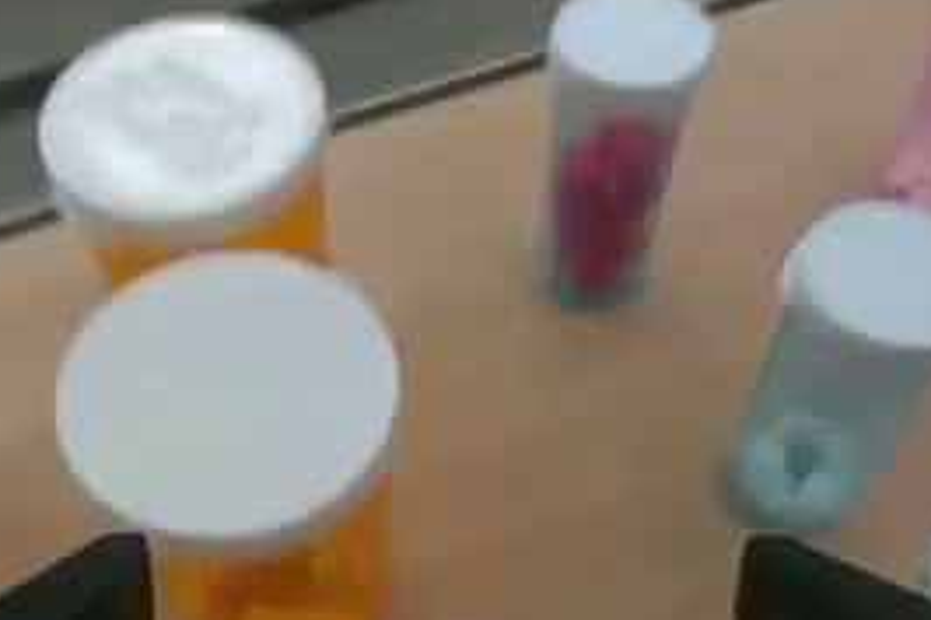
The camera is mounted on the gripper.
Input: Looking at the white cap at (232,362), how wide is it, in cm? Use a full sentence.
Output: To fit around the white cap at (232,362), the fingers should spread 4.4 cm.
